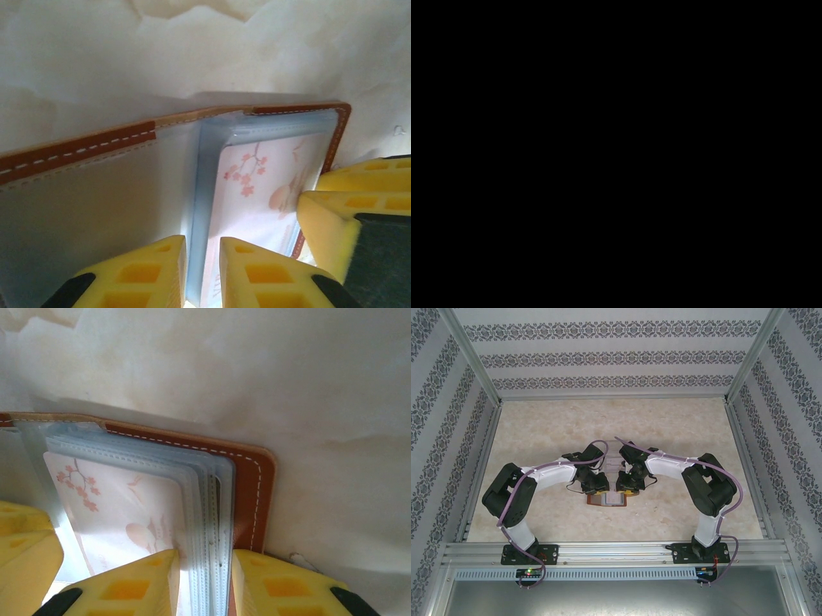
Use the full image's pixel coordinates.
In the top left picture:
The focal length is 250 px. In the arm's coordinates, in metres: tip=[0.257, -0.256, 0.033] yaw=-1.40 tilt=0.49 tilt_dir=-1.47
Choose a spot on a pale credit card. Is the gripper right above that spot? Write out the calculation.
Pale credit card: pixel (269, 186)
Going straight down, the gripper lands at: (188, 225)
Error right in the image ~ 0.036 m
Error up in the image ~ 0.013 m
Image right, in the arm's axes = (cos(yaw), sin(yaw)) = (cos(-1.40), sin(-1.40)) = (0.170, -0.985)
Image up, in the arm's axes = (-sin(yaw), cos(yaw)) = (0.985, 0.170)
Move = error right * image right + error up * image up = 0.036 * (0.170, -0.985) + 0.013 * (0.985, 0.170) = (0.019, -0.033) m
New position = tip + move = (0.257, -0.256) + (0.019, -0.033) = (0.276, -0.289) m
Length of the move = sqrt(0.019**2 + (-0.033)**2) = 0.038 m
Lined up (within 0.02 m)? 0.038 >= 0.02, so no
